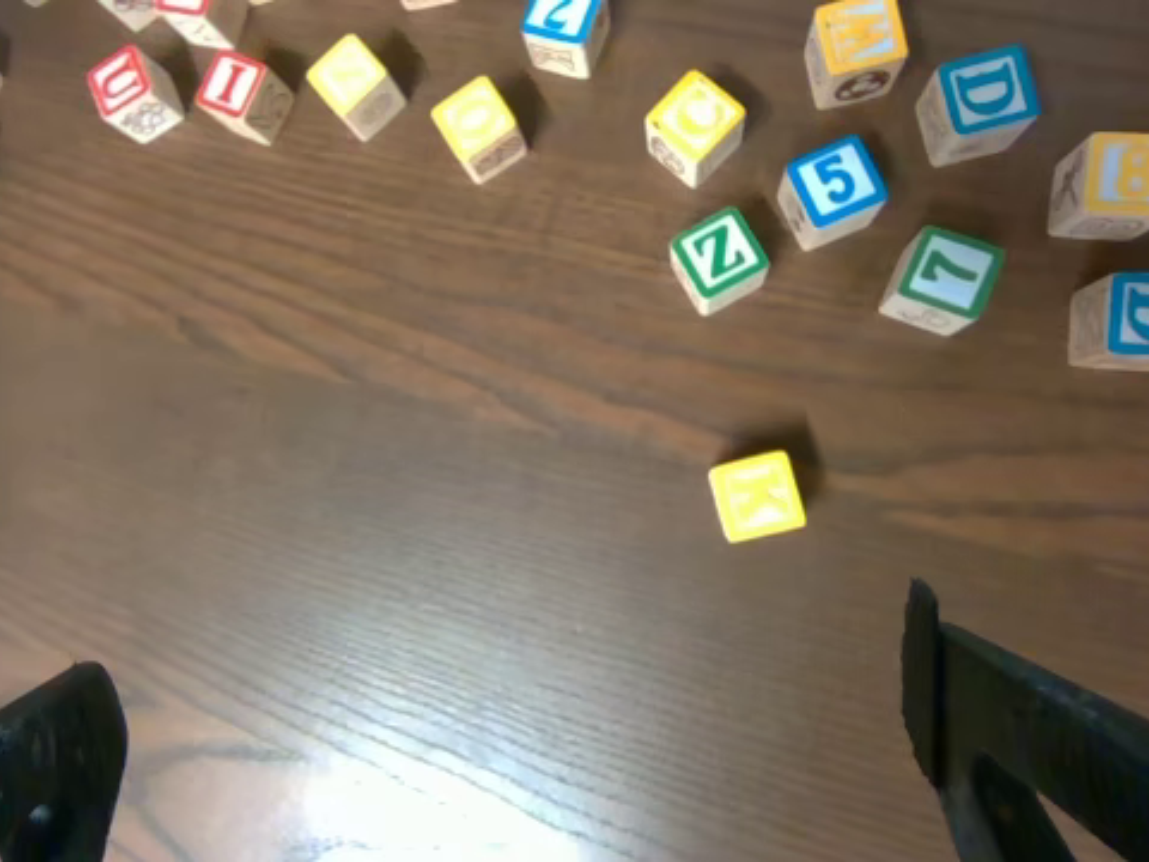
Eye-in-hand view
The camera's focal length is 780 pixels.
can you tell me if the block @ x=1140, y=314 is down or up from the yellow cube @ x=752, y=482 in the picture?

Up

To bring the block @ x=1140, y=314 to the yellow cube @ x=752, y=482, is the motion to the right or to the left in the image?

Left

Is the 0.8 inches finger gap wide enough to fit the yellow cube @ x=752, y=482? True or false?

False

